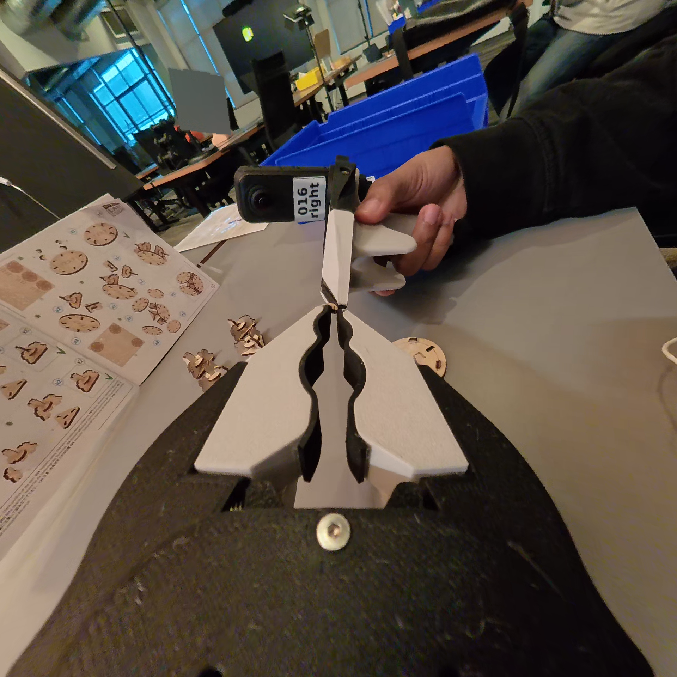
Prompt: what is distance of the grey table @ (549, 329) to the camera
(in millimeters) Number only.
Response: 193

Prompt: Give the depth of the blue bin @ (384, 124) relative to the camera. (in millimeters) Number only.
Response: 325

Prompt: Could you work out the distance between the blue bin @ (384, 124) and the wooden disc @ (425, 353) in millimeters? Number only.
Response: 280

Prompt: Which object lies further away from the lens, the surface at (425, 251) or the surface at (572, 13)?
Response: surface at (572, 13)

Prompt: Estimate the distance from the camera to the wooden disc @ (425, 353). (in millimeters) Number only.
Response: 213

